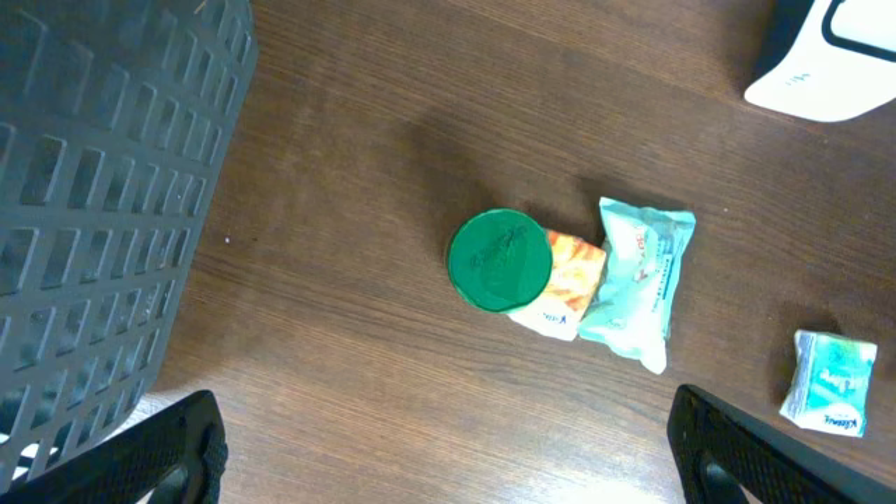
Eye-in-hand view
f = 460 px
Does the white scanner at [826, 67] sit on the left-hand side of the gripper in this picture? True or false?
False

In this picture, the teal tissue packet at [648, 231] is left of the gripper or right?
Right

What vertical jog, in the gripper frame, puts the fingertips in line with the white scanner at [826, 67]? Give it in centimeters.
Up: 5.0 cm

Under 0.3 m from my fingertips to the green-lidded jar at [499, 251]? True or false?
True

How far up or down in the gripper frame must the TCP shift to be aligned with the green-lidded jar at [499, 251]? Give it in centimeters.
Down: 5.2 cm

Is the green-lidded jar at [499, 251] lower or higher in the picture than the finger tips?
Higher

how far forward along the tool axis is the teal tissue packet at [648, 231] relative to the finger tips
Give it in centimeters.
24.2 cm

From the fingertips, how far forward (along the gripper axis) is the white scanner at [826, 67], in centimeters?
27.1 cm

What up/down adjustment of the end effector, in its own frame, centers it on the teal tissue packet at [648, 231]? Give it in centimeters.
Down: 6.3 cm

